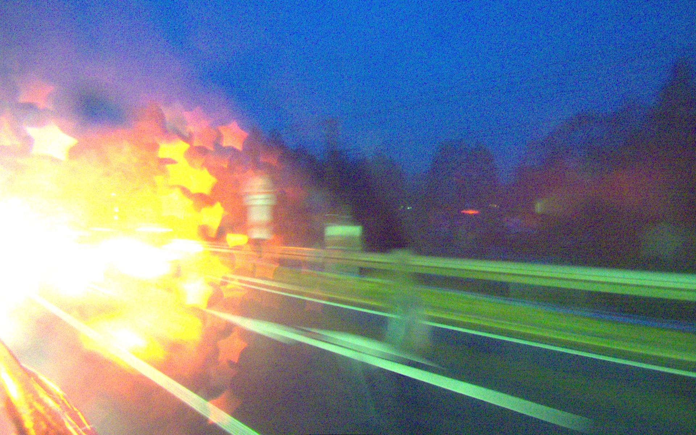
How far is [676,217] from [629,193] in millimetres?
4402

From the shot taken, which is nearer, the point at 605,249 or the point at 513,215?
the point at 513,215

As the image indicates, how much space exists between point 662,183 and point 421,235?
27.5 metres

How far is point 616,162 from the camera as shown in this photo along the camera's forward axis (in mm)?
39249

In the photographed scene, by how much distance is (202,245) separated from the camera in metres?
7.55

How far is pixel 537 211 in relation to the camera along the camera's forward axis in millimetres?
44206

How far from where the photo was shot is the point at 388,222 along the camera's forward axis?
26.3m

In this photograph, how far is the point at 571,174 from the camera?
39.2 m

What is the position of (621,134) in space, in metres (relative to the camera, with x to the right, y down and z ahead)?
(27.96, -7.98, 36.31)

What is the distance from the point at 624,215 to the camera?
1430 inches

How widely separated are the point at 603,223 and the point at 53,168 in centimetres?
9594

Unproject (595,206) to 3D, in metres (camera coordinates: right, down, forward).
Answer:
(27.79, -1.04, 39.77)

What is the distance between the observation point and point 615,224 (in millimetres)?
37560

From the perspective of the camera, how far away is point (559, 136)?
136 ft

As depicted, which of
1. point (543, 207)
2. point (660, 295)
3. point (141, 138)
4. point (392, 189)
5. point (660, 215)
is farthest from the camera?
point (141, 138)

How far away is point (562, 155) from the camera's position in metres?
39.5

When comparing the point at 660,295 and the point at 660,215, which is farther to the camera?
the point at 660,215

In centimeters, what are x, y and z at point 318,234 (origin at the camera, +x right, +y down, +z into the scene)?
(-200, 146, 3016)

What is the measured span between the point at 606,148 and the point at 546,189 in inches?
338

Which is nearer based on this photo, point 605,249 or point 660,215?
point 660,215

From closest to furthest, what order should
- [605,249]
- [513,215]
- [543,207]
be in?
[513,215] → [605,249] → [543,207]

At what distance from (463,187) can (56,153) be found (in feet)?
282

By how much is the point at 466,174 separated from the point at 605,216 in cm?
2931
